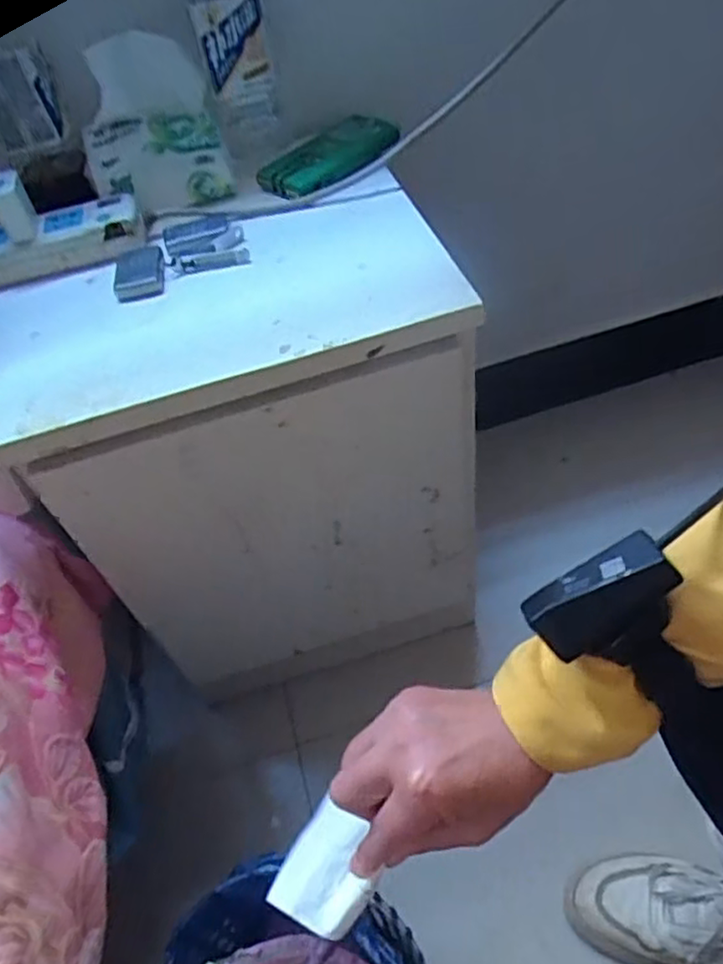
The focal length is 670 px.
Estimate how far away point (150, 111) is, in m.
0.545
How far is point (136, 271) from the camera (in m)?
0.544
